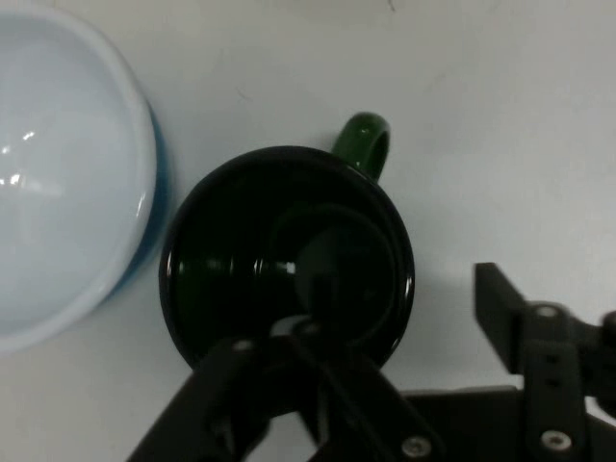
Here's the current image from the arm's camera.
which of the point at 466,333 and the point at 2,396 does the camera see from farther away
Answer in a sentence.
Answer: The point at 2,396 is further away.
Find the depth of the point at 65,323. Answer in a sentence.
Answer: Its depth is about 9.1 inches.
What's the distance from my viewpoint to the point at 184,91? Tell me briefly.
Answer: Looks like 11.6 inches.
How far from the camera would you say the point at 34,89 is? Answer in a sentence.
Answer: Its depth is about 10.9 inches.
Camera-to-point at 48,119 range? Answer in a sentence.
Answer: It's 11.3 inches away.
